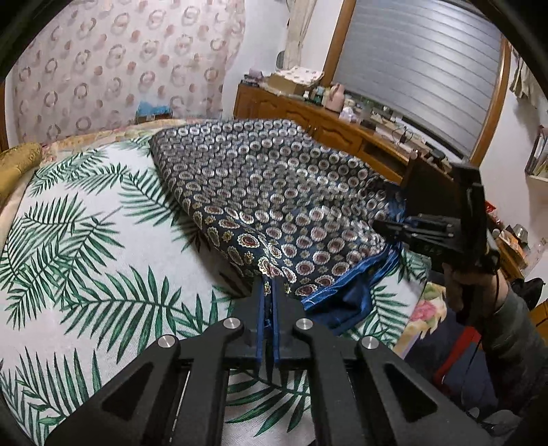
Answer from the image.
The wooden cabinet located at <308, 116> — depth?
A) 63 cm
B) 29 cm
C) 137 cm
C

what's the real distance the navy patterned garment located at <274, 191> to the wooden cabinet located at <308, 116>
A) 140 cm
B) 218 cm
A

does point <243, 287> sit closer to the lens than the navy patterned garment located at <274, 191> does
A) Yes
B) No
A

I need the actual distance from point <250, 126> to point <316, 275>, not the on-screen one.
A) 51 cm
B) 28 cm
B

